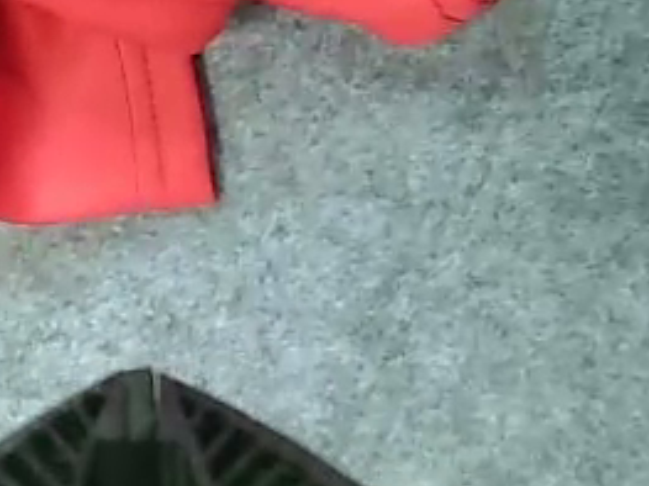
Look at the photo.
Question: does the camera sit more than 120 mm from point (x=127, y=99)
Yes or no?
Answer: Yes

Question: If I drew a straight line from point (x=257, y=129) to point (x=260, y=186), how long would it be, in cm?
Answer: 1.3 cm

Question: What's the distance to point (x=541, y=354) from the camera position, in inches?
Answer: 10.1 in

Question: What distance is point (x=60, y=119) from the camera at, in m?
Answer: 0.258 m

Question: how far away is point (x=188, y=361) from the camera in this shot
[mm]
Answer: 267 mm

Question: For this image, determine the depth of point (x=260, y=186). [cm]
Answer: 26.0 cm

